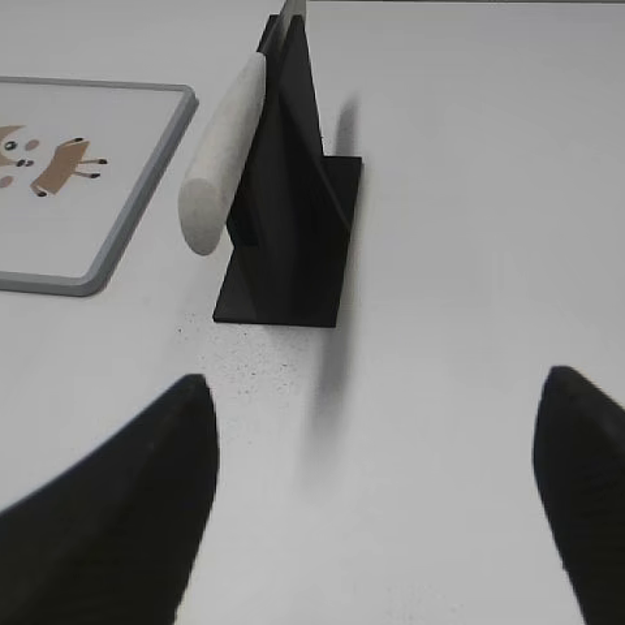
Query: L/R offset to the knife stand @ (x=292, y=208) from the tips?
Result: Left 48 millimeters.
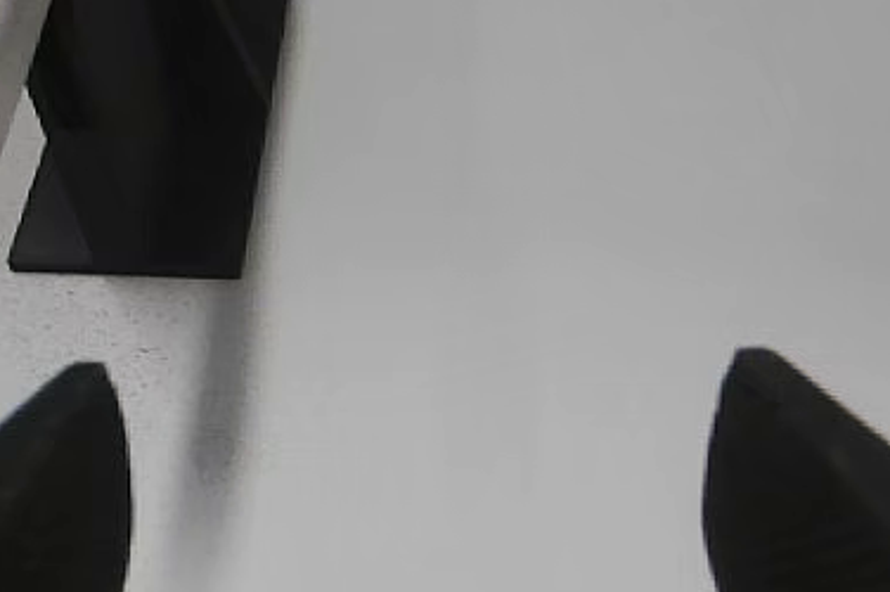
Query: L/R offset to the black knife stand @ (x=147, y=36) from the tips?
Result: Left 84 millimeters.
